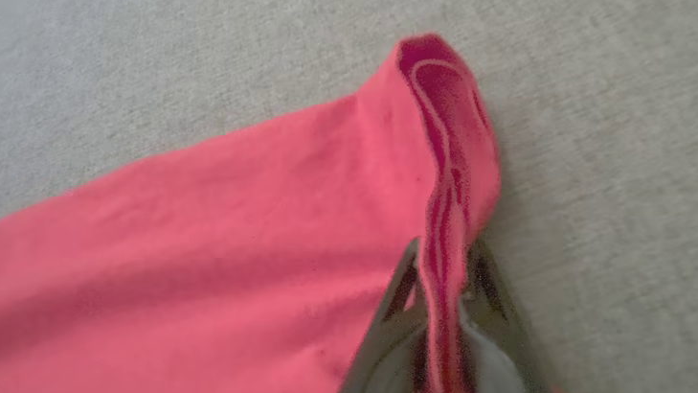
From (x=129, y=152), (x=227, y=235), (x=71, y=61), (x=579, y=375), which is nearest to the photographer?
(x=579, y=375)

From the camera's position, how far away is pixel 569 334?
0.087 metres

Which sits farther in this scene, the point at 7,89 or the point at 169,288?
the point at 7,89

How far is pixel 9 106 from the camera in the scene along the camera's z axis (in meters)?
0.211

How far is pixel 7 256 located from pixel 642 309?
0.168 m

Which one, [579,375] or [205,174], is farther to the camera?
[205,174]

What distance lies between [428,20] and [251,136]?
0.060 metres

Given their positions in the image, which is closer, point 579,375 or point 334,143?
point 579,375

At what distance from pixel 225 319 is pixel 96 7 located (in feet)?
0.588

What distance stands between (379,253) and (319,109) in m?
0.047

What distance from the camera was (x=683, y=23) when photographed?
0.343 ft

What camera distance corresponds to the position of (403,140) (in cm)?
11.0

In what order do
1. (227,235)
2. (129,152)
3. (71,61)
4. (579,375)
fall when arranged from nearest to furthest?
(579,375) < (227,235) < (129,152) < (71,61)

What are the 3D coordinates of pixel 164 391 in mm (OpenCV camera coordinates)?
(-40, 43, 112)

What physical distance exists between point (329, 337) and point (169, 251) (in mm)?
50

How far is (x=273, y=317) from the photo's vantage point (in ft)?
0.358

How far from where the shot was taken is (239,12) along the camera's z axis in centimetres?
17.9

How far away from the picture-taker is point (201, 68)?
16.9 cm

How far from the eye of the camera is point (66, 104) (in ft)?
0.632

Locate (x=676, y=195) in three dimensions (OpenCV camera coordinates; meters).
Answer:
(0.069, 0.000, 0.089)

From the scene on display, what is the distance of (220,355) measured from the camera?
0.110 m

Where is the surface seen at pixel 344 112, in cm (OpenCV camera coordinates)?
(-0.1, -2.2, 12.8)

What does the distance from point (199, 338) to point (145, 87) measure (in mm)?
99
